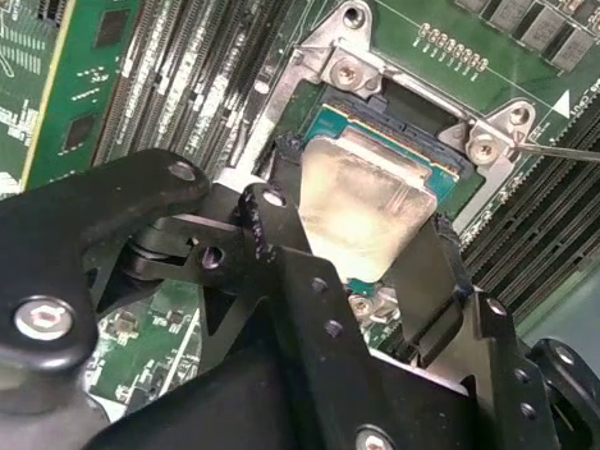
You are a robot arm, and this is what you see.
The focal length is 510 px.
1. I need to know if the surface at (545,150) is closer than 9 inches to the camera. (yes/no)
yes
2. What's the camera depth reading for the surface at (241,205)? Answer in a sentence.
Judging by eye, the surface at (241,205) is 4.5 inches from the camera.
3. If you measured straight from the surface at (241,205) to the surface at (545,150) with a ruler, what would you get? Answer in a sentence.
Between the surface at (241,205) and the surface at (545,150), the distance is 3.5 inches.
